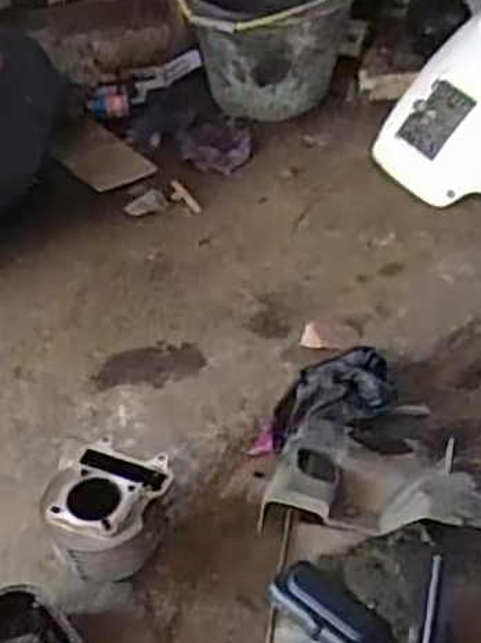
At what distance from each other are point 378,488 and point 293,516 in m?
0.084

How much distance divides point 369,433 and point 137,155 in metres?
0.671

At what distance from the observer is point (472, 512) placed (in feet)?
2.451

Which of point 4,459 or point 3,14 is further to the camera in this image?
point 3,14

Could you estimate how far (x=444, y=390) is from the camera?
970mm

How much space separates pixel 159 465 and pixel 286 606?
0.182 metres

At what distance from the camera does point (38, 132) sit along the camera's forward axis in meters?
1.370

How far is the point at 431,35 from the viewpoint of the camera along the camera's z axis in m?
1.471

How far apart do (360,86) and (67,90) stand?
461mm

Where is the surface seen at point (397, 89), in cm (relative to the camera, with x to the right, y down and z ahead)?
(23.8, -35.0, 140.1)

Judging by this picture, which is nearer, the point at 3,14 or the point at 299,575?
the point at 299,575

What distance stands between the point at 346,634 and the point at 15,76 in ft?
3.373

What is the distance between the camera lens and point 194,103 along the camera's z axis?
1.422m

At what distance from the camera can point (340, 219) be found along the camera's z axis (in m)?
1.211

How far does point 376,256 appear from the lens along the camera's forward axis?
1.136 metres

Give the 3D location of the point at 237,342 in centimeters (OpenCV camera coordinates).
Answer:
(-0.6, 2.9, 102.9)

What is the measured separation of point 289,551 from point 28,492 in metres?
0.298

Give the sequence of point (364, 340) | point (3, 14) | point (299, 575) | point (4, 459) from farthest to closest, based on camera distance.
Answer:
point (3, 14), point (364, 340), point (4, 459), point (299, 575)

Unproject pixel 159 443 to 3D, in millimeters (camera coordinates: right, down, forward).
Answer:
(-91, 138, 924)

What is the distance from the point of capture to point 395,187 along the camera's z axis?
1.219 meters

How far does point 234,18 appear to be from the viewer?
123.5cm

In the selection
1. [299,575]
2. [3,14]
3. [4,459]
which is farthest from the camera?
[3,14]
